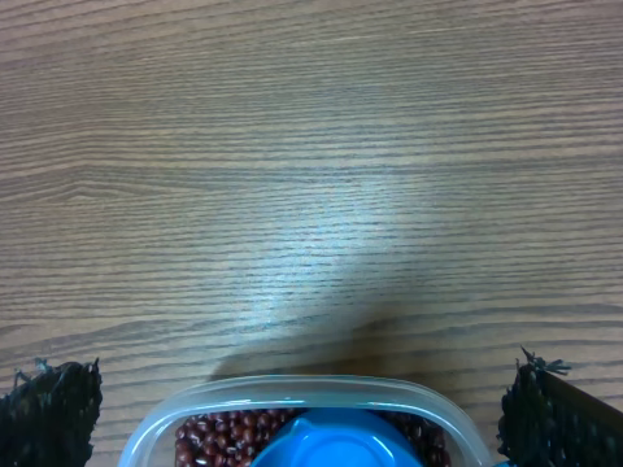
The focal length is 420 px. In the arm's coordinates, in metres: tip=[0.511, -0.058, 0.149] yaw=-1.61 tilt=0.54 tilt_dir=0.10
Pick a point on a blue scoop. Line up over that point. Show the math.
Blue scoop: pixel (332, 436)
Going straight down, the gripper lands at: (331, 318)
Offset right in the image ≈ 0.004 m
Offset up in the image ≈ -0.039 m
Image right, in the arm's axes = (cos(yaw), sin(yaw)) = (cos(-1.61), sin(-1.61)) = (-0.039, -0.999)
Image up, in the arm's axes = (-sin(yaw), cos(yaw)) = (0.999, -0.039)
Move = offset right × image right + offset up × image up = 0.004 × (-0.039, -0.999) + (-0.039) × (0.999, -0.039) = (-0.039, -0.002) m
Goal = tip + move = (0.511, -0.058) + (-0.039, -0.002) = (0.472, -0.060) m
Distance to move = √((-0.039)² + (-0.002)²) = 0.039 m
Lined up to begin with (within 0.02 m)? 0.039 ≥ 0.02, so no
